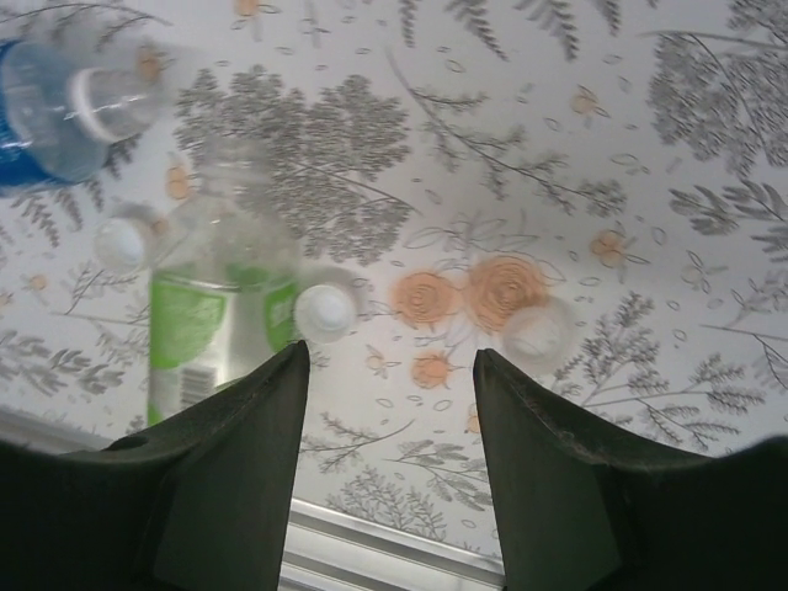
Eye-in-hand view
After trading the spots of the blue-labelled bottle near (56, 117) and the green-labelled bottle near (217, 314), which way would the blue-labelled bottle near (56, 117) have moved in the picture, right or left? right
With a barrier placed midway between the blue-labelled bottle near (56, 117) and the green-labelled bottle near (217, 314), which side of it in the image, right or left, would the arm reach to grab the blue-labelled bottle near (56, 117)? left
